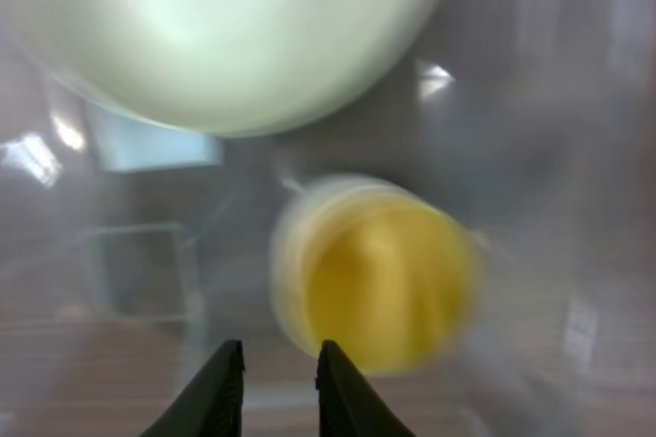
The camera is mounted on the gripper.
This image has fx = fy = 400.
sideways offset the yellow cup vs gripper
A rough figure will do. Right: 37 millimetres.
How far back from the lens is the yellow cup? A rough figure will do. About 154 millimetres.
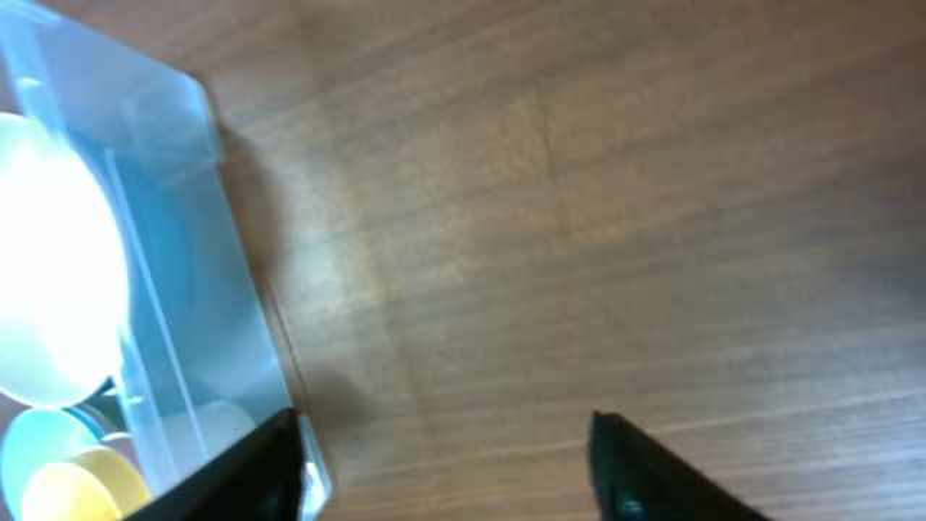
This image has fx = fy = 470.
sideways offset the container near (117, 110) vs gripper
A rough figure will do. Left: 203 millimetres.
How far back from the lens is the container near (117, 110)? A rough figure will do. About 274 millimetres.
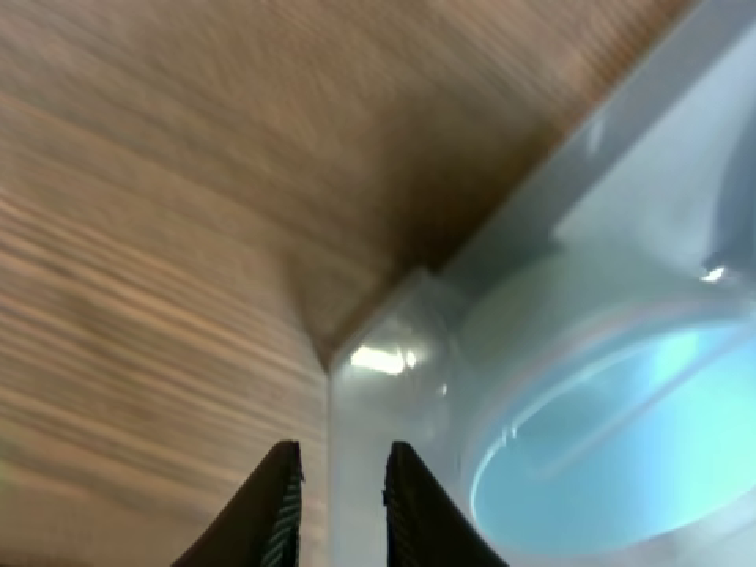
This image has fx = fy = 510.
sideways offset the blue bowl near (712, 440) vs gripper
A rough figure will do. Right: 132 millimetres.
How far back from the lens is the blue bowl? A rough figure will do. About 181 millimetres.
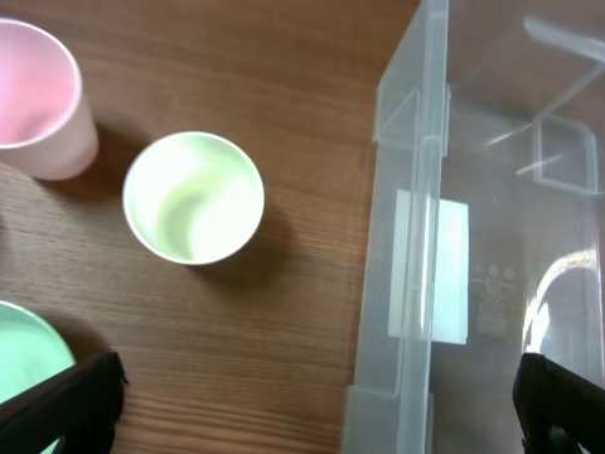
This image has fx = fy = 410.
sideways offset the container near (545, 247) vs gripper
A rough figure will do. Right: 210 millimetres.
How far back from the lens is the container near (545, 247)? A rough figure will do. About 379 millimetres.
